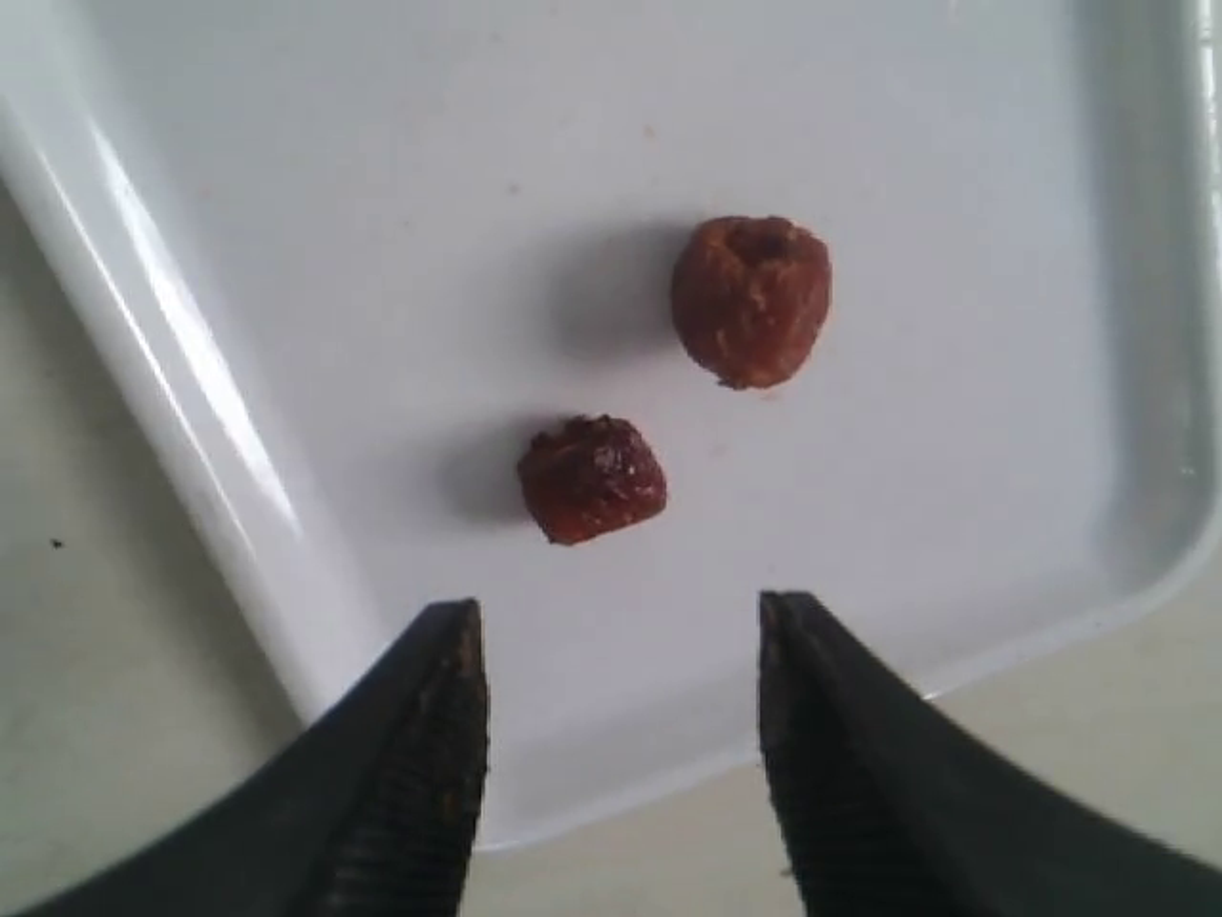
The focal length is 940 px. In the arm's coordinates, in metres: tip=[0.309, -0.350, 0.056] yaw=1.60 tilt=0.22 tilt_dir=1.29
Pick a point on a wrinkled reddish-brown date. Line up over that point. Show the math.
Wrinkled reddish-brown date: at (592, 476)
Going straight down, the gripper lands at: (561, 487)
Error right in the picture ≈ 0.005 m
Error up in the picture ≈ 0.003 m
Picture right, in the arm's axes = (cos(yaw), sin(yaw)) = (cos(1.60), sin(1.60)) = (-0.029, 1.000)
Picture up, in the arm's axes = (-sin(yaw), cos(yaw)) = (-1.000, -0.029)
Move = error right * picture right + error up * picture up = 0.005 * (-0.029, 1.000) + 0.003 * (-1.000, -0.029) = (-0.003, 0.005) m
New position = tip + move = (0.309, -0.350) + (-0.003, 0.005) = (0.306, -0.345) m
Length of the move = sqrt((-0.003)^2 + 0.005^2) = 0.006 m
Lined up to begin with (within 0.02 m)? 0.006 < 0.02, so yes
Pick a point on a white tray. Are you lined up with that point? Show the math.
White tray: at (363, 239)
Going straight down, the gripper lands at: (561, 487)
Error right in the picture ≈ -0.030 m
Error up in the picture ≈ 0.041 m
Picture right, in the arm's axes = (cos(yaw), sin(yaw)) = (cos(1.60), sin(1.60)) = (-0.029, 1.000)
Picture up, in the arm's axes = (-sin(yaw), cos(yaw)) = (-1.000, -0.029)
Move = error right * picture right + error up * picture up = -0.030 * (-0.029, 1.000) + 0.041 * (-1.000, -0.029) = (-0.040, -0.031) m
New position = tip + move = (0.309, -0.350) + (-0.040, -0.031) = (0.269, -0.381) m
Length of the move = sqrt((-0.040)^2 + (-0.031)^2) = 0.051 m
Lined up (within 0.02 m)? 0.051 >= 0.02, so no
